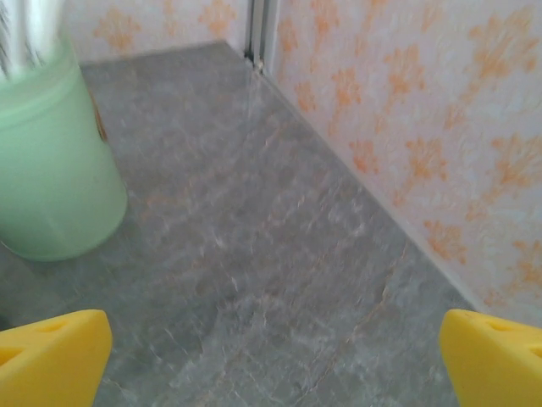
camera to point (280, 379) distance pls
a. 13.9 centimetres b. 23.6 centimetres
b
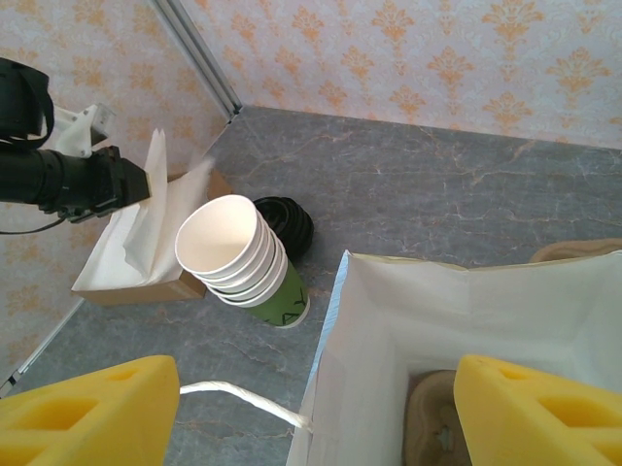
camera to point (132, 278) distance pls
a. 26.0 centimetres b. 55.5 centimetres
b
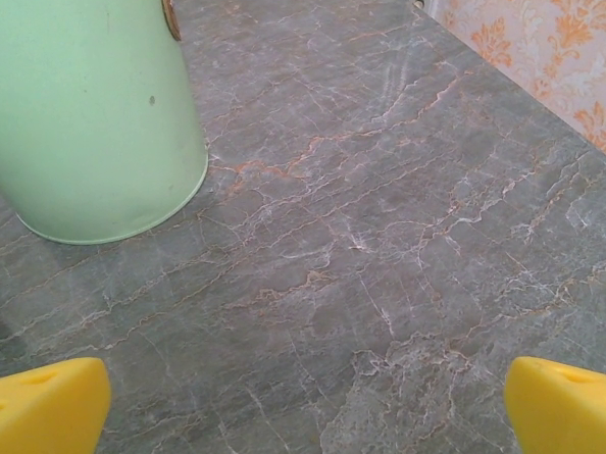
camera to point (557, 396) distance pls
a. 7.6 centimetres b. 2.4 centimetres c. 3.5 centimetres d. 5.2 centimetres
a
